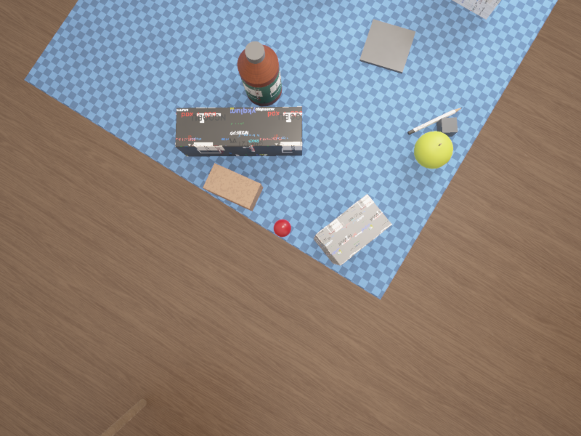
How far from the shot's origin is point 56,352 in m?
1.52

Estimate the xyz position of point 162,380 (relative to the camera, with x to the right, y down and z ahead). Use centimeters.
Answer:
(-48.0, 60.8, 149.7)

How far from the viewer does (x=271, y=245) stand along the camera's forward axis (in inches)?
60.19

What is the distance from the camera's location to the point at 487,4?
0.72 metres

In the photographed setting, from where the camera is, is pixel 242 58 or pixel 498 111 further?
pixel 498 111

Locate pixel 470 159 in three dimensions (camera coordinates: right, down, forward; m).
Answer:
(0.692, -0.224, 1.532)

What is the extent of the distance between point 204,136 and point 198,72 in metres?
0.17

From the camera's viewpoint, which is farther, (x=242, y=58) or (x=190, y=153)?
(x=190, y=153)

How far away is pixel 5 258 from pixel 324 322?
1.27 metres

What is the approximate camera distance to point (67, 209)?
1.57m

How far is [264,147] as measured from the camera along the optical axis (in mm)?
688

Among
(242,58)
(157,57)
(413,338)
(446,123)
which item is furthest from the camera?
(413,338)

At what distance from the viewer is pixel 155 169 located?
61.94 inches

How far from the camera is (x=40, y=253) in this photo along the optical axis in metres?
1.56

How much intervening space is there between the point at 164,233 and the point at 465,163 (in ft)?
3.91

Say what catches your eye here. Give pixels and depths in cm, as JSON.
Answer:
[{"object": "cube", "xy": [447, 126], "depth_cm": 71.1}, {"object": "box", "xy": [233, 187], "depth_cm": 69.9}]

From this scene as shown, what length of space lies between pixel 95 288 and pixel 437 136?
138.1 cm

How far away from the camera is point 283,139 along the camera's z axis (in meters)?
0.68
